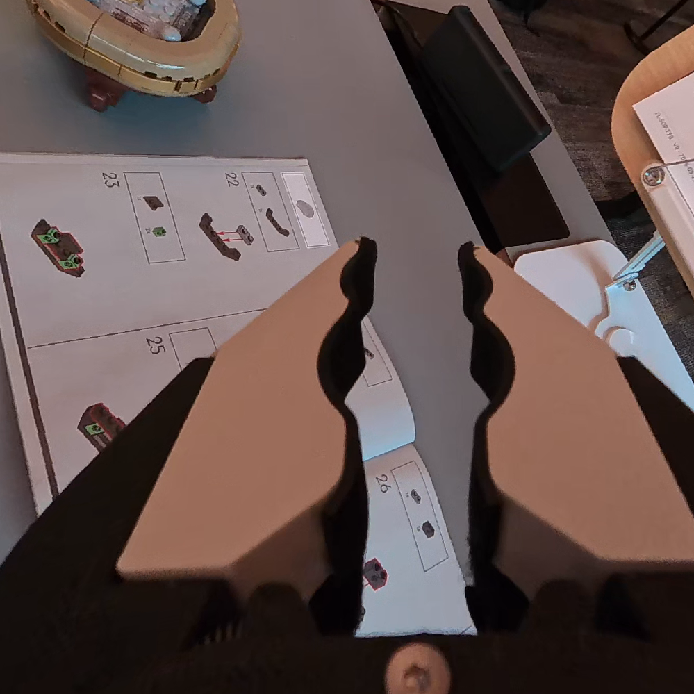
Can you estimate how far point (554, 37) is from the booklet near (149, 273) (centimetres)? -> 249 centimetres.
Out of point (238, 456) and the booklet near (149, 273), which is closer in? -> Point (238, 456).
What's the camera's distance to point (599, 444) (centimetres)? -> 8 centimetres.
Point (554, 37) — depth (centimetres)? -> 218 centimetres.
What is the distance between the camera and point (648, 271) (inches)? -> 73 inches.
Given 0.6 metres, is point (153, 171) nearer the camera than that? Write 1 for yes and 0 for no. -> 1
